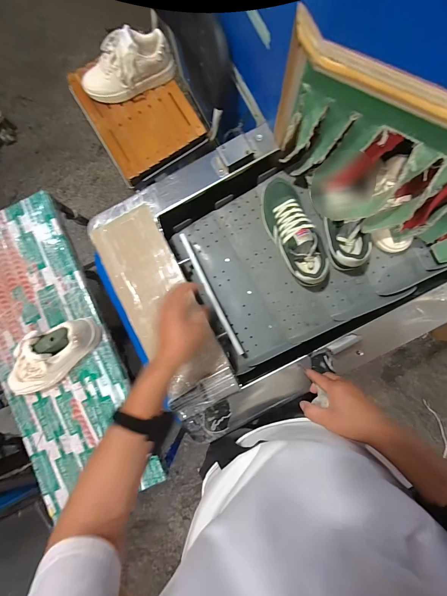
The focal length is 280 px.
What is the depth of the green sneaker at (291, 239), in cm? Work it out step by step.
Edges: (268, 183), (322, 285)
Physical size parallel to the image plane ≈ 26.2 cm
Apparent size = √((322 − 268)² + (285 − 183)²) = 115 px
Distance = focal length × physical size ÷ apparent size = 280 × 26.2 ÷ 115 = 63.8 cm
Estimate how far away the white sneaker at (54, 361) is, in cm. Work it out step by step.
Edges: (12, 393), (91, 317)
Physical size parallel to the image plane ≈ 27.0 cm
Apparent size = √((91 − 12)² + (393 − 317)²) = 110 px
Distance = focal length × physical size ÷ apparent size = 280 × 27.0 ÷ 110 = 68.7 cm
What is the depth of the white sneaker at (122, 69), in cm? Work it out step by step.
Edges: (83, 73), (175, 73)
Physical size parallel to the image plane ≈ 25.5 cm
Apparent size = 175 − 83 = 92 px
Distance = focal length × physical size ÷ apparent size = 280 × 25.5 ÷ 92 = 77.6 cm
